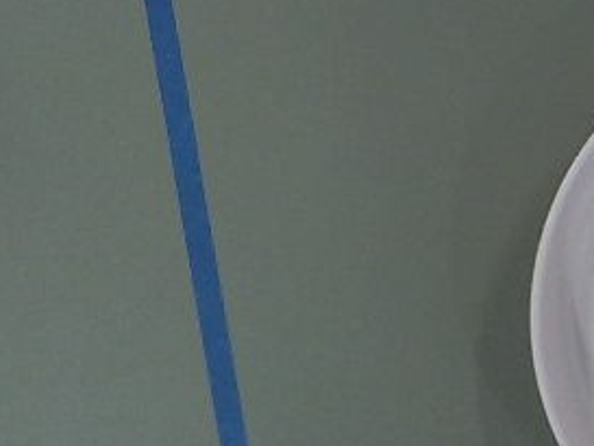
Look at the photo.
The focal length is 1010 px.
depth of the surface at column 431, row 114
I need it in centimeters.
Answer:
Somewhere near 36.1cm.
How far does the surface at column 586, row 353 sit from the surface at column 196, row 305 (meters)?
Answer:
I get 0.142m.
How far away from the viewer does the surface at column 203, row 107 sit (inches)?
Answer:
Somewhere near 14.6in.
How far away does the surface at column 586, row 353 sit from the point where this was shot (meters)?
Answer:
Estimated at 0.360m.
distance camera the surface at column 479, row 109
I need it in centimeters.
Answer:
It's 35.9cm away.
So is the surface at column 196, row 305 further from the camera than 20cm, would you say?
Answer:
yes
